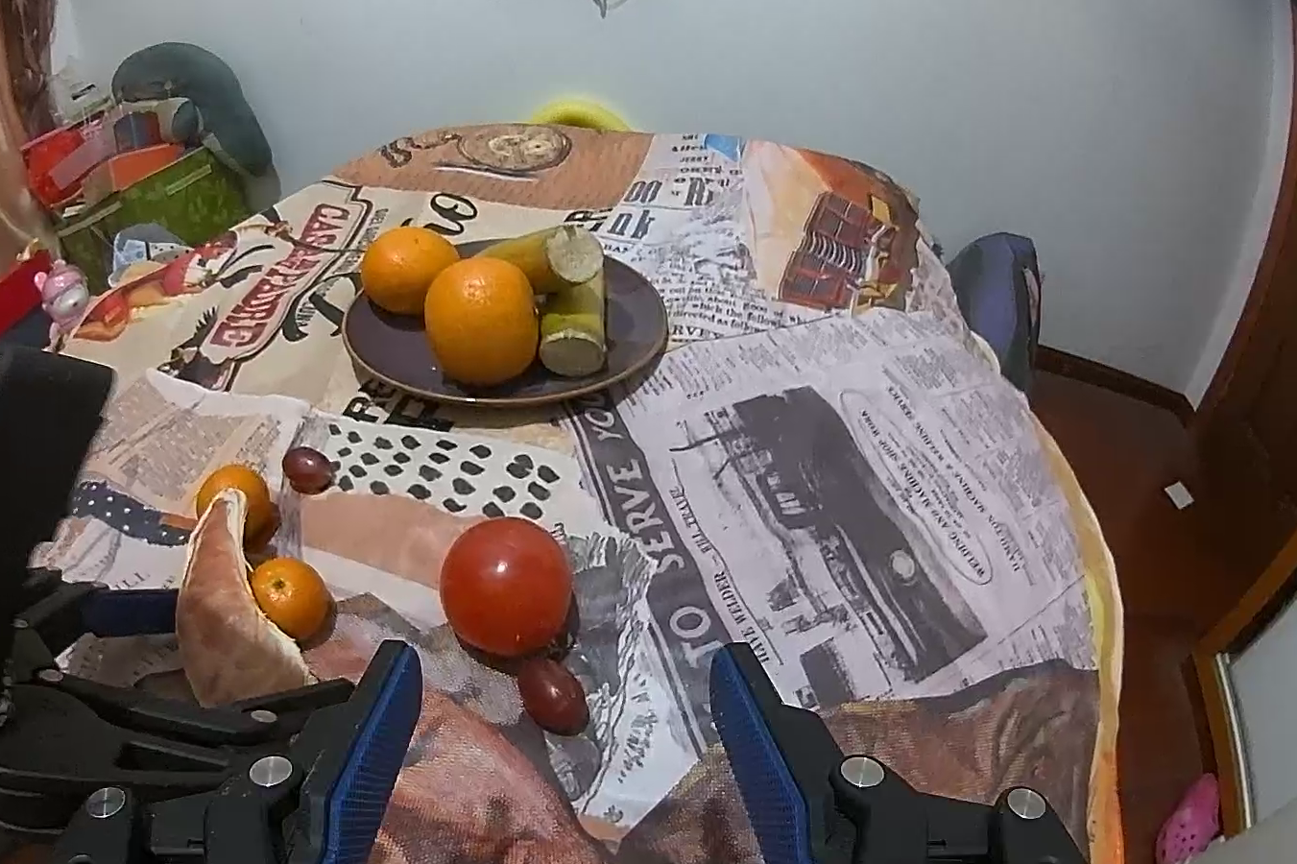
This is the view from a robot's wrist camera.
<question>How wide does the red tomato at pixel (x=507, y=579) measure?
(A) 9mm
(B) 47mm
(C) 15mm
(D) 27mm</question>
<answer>B</answer>
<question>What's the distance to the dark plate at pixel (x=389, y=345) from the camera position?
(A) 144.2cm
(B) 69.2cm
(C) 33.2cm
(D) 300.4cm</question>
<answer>C</answer>
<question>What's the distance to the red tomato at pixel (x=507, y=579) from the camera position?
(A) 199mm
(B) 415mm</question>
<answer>A</answer>
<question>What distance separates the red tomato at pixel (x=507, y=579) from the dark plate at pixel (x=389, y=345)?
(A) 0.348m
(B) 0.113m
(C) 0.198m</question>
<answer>C</answer>
